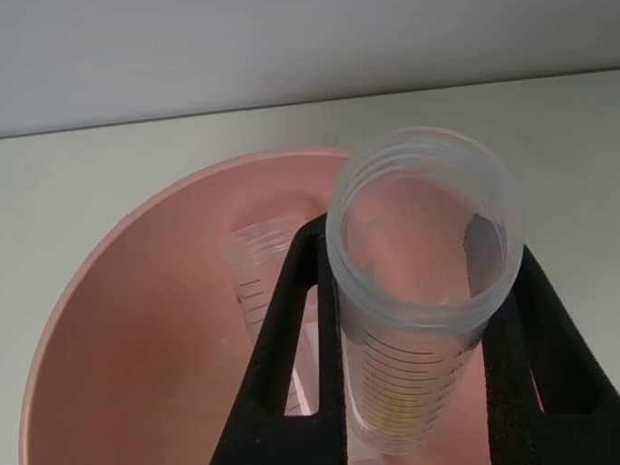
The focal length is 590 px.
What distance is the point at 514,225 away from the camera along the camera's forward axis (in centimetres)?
10.2

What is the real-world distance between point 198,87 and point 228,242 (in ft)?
0.283

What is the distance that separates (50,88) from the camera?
246 millimetres

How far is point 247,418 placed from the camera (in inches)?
3.11

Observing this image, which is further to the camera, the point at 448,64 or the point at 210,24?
the point at 448,64

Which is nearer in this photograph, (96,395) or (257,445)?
(257,445)

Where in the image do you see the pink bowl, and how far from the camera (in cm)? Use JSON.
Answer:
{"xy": [144, 368], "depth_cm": 20.0}

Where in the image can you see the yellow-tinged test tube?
(417, 296)

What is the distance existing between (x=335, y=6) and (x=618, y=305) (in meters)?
0.161

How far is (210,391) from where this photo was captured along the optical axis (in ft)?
0.712

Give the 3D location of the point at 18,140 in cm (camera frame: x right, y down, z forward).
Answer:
(-13.0, -4.1, 27.6)

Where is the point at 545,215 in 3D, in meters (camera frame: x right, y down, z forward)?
(0.101, -0.007, 0.245)

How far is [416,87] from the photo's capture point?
0.271 meters

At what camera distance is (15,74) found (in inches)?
9.27

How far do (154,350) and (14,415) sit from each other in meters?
0.077

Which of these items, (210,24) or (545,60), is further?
(545,60)

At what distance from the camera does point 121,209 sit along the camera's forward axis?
10.27 inches

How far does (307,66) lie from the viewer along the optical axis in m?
0.248

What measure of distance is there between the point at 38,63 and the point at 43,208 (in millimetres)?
64
